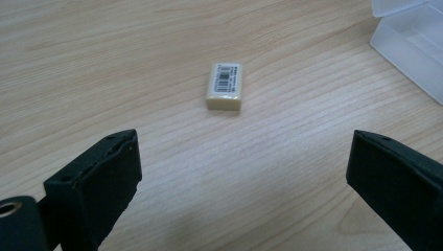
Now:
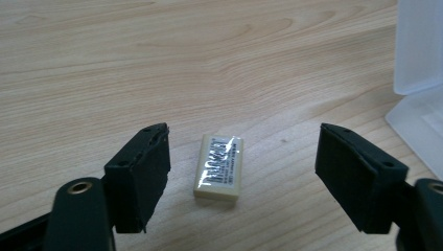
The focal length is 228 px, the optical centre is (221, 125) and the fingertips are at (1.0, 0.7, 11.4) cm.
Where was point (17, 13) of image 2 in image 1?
[60, 0]
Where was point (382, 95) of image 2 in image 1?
[369, 26]
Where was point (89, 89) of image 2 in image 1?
[122, 47]
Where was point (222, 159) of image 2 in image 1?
[227, 77]
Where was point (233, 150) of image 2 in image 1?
[235, 70]
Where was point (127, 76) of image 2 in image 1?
[149, 35]
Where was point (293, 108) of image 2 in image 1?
[287, 43]
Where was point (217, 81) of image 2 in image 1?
[222, 30]
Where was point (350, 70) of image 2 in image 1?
[339, 10]
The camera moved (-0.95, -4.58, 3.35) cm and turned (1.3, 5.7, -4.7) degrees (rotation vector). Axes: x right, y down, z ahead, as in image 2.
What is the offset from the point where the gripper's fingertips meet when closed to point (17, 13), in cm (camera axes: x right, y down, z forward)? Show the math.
In image 1: (60, 0)
Lens distortion: small
Without the rotation = (60, 0) rotated by (-1.3, -5.7, 4.7) degrees = (38, -17)
Disparity in y = -17 - 13 = -30 px
Pixels from centre = -17 - 125 = -142 px
Depth = (focal length · move down - pixels from centre · move ahead) / disparity = (228 · (-4.58) - (-142) · 3.35) / (-30) = (-1044.24 - (-475.7)) / (-30) = -568.54 / (-30) = 19.0 cm
Right of the camera ≈ -17.2 cm
Down from the camera ≈ -9.5 cm
From the fingertips = (right, down, depth) - fingertips = (-17.2, -9.5, 19.0) - (1.0, 0.7, 11.4) = (-18.2, -10.2, 7.6) cm
Is that point where the fingertips would close? no
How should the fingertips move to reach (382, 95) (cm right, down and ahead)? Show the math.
In image 1: (369, 26)
Lens distortion: small
Without the rotation = (369, 26) rotated by (-1.3, -5.7, 4.7) degrees = (344, 48)
Disparity in y = 48 - 95 = -47 px
Pixels from centre = 48 - 125 = -77 px
Depth = (focal length · move down - pixels from centre · move ahead) / disparity = (228 · (-4.58) - (-77) · 3.35) / (-47) = (-1044.24 - (-257.95)) / (-47) = -786.29 / (-47) = 16.7 cm
Right of the camera ≈ 12.0 cm
Down from the camera ≈ -2.2 cm
From the fingertips = (right, down, depth) - fingertips = (12.0, -2.2, 16.7) - (1.0, 0.7, 11.4) = (11.0, -2.9, 5.3) cm
Is that point where the fingertips would close? no
